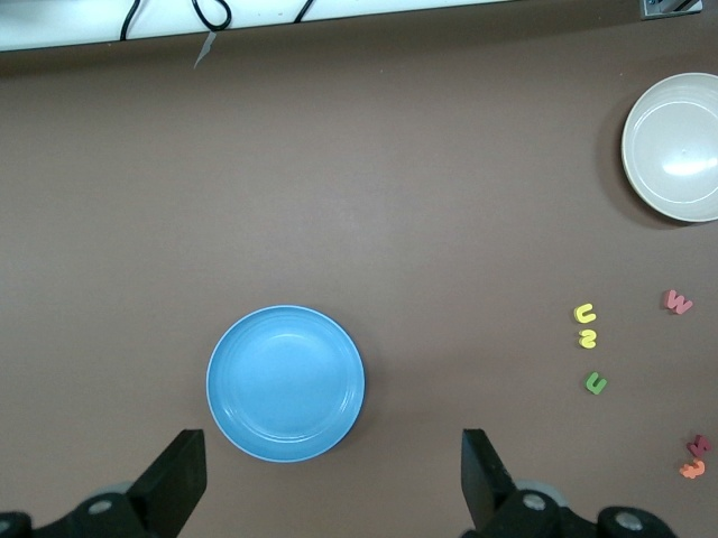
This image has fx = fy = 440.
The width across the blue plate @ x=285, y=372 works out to 19.8 centimetres.
